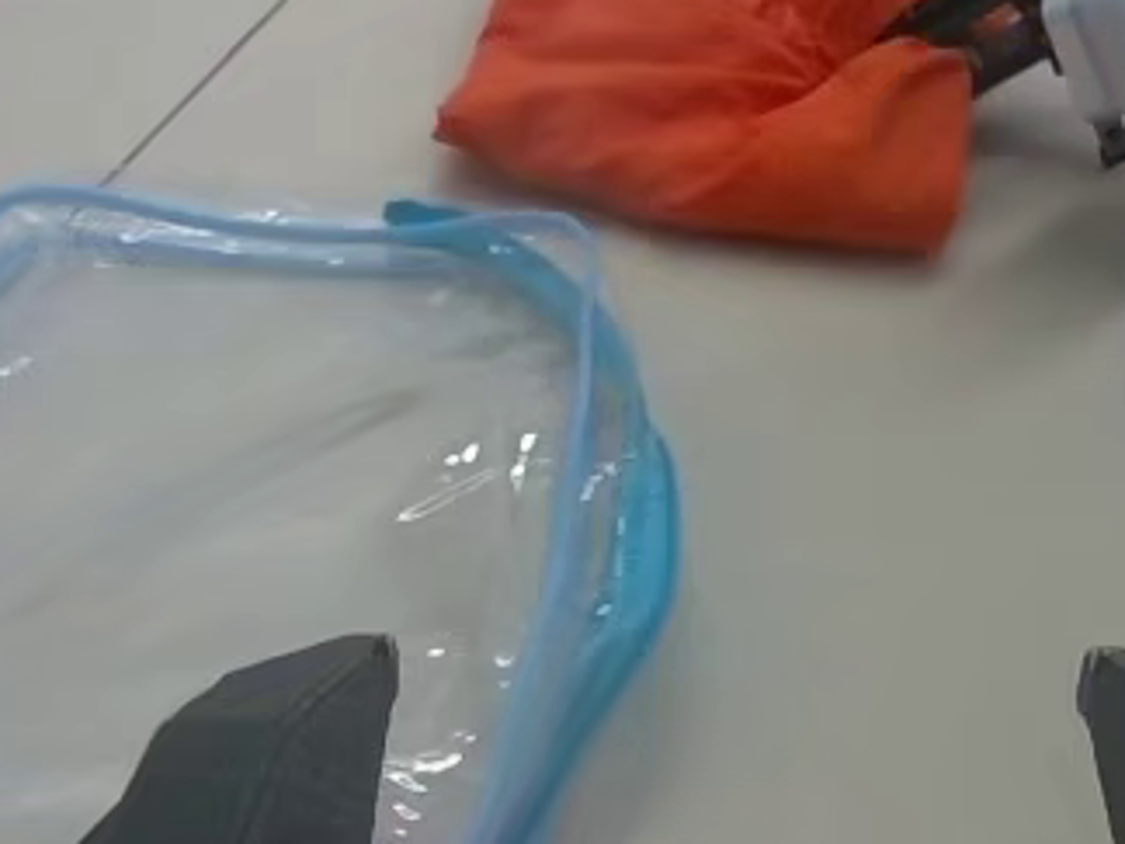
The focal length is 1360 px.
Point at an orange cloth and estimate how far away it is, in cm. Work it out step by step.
Pixel: (675, 71)
Edge pixels: (482, 36), (965, 85)
Apparent size = √((965 − 482)² + (85 − 36)²) = 485 px
Actual size ≈ 17.0 cm
Depth = focal length × actual size ÷ apparent size = 1360 × 17.0 ÷ 485 = 47.7 cm
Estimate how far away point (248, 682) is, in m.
0.092
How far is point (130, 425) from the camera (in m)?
0.368
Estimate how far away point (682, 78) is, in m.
0.450
